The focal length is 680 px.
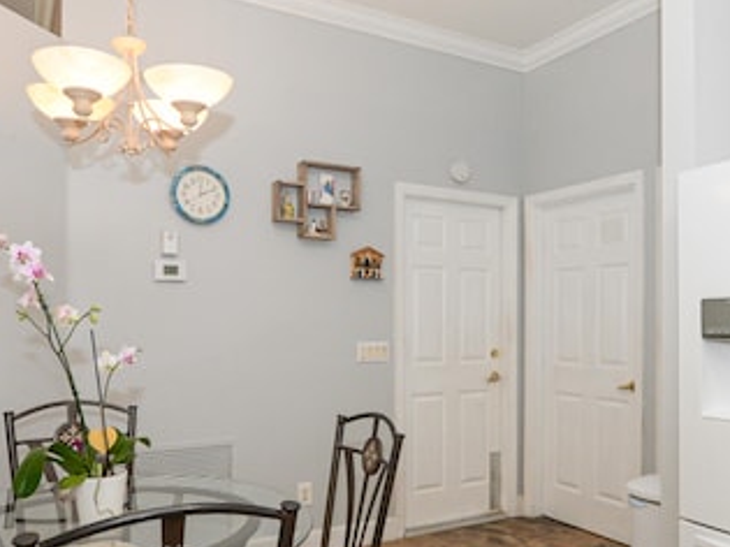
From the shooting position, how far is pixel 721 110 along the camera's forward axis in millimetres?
2369

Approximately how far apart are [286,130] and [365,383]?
145 cm

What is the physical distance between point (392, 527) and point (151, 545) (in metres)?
2.35

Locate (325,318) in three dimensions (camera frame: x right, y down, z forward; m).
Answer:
(-0.21, 0.26, 3.80)

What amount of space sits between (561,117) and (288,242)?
1880 mm

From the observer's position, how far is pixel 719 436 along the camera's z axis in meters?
1.95

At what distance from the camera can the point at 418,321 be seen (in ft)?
13.4

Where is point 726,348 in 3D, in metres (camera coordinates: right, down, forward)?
(1.12, 0.24, 2.04)

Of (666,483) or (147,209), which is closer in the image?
(666,483)

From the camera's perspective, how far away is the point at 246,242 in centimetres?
362

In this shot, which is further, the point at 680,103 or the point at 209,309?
the point at 209,309

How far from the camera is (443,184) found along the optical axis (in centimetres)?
422

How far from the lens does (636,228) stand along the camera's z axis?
3735mm

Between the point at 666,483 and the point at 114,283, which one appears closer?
the point at 666,483

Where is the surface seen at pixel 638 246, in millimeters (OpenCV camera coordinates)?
(1513, -140, 3708)

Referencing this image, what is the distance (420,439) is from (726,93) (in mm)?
2505

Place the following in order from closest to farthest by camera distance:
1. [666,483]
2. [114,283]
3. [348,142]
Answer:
[666,483]
[114,283]
[348,142]

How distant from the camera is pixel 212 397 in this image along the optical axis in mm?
3472

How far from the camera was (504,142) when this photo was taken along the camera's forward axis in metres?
4.47

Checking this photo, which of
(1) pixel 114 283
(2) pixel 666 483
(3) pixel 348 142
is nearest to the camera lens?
(2) pixel 666 483

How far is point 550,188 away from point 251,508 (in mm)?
3489

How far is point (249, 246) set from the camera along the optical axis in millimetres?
3622

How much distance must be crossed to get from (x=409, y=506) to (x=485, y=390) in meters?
0.89
